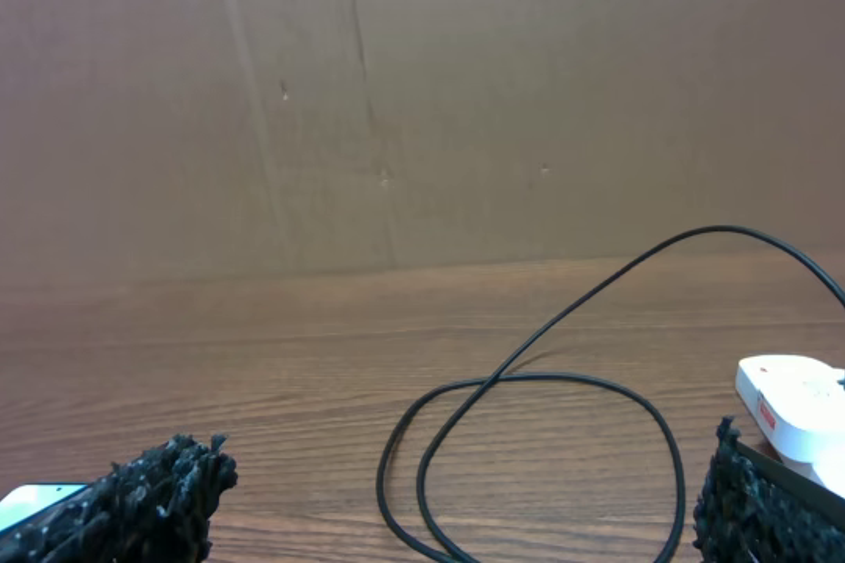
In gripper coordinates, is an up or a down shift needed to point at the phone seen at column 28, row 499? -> It's down.
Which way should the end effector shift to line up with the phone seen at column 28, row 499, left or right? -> The phone seen at column 28, row 499? left.
